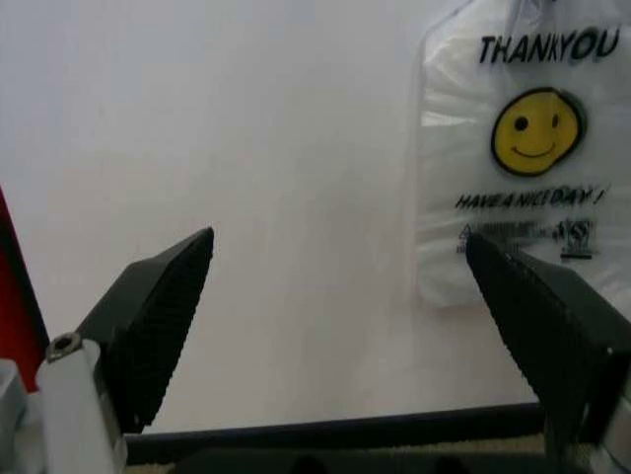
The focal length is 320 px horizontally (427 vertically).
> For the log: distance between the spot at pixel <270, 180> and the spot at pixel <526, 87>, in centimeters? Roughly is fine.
36
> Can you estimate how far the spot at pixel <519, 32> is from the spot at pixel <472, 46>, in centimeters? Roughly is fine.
6
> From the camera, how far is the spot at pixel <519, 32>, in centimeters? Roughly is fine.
41
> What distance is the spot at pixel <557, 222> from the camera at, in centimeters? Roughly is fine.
47
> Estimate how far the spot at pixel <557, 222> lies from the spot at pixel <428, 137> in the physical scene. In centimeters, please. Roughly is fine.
22
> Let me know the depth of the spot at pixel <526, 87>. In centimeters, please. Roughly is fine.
42
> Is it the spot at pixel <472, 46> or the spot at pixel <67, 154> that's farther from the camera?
spot at pixel <67, 154>
